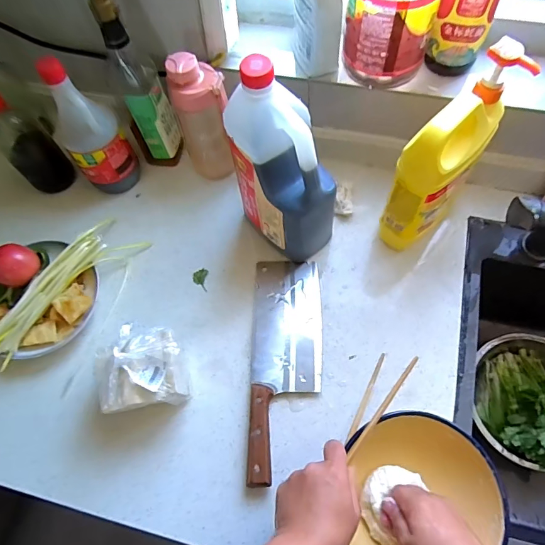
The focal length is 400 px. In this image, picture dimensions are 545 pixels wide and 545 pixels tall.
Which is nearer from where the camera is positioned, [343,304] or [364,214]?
[343,304]

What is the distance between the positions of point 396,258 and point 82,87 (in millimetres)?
618

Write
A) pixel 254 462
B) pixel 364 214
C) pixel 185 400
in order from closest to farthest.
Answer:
pixel 254 462, pixel 185 400, pixel 364 214

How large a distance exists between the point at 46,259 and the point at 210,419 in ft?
1.071

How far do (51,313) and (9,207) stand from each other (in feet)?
1.076

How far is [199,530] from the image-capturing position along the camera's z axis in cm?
46.0

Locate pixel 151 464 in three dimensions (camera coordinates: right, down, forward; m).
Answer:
(-0.148, 0.236, 0.493)

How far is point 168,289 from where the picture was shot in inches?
23.19

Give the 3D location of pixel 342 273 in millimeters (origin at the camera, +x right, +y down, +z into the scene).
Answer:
(103, 1, 592)

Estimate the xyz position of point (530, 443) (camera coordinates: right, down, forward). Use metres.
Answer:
(0.383, 0.254, 0.590)

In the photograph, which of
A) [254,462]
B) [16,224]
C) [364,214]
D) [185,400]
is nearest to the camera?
[254,462]

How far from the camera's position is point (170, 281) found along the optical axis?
0.594 metres

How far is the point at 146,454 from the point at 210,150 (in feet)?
1.385

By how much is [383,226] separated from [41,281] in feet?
1.556

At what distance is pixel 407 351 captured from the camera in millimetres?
533

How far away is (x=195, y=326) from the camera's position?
1.854 feet

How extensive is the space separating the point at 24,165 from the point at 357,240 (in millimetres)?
519

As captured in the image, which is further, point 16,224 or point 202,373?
point 16,224

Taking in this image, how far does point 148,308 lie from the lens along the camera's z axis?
0.574m

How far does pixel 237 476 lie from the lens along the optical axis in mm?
483

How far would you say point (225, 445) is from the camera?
0.496 metres

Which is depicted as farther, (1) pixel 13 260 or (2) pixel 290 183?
(1) pixel 13 260

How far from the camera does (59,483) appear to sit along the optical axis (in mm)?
487
